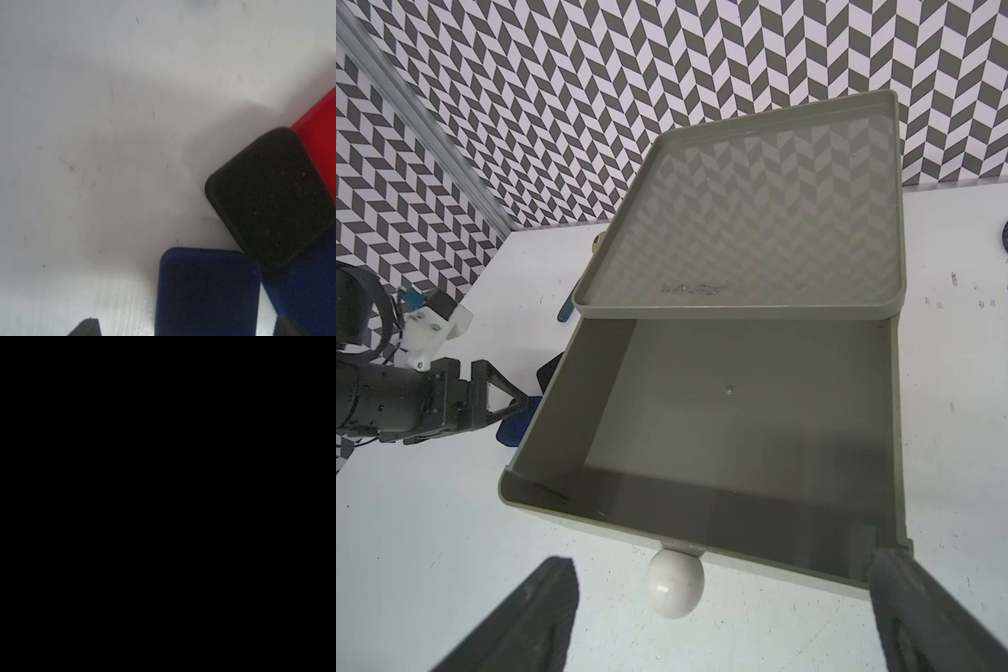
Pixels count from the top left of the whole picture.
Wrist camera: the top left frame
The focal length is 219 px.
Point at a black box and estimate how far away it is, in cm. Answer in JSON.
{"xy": [272, 198], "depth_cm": 11.8}
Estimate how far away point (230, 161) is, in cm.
11.5
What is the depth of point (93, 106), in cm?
12.3
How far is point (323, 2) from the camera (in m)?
0.136
